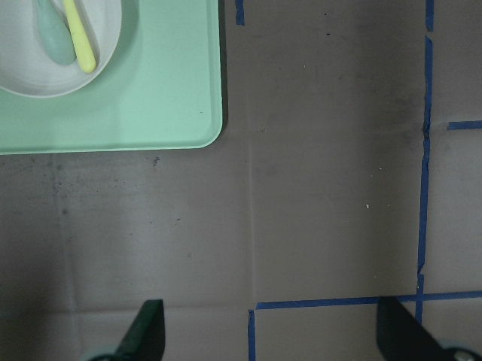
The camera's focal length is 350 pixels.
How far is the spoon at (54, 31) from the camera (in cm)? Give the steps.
Actual size ≈ 3.3 cm
Edges: (40, 36), (66, 28)
Apparent size = sqrt((66 - 40)^2 + (36 - 28)^2) = 27 px
Distance from the camera = focal length * actual size / apparent size = 350 * 3.3 / 27 = 42.8 cm
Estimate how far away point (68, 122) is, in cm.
43.7
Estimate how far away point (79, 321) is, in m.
0.48
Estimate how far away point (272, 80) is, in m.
0.44
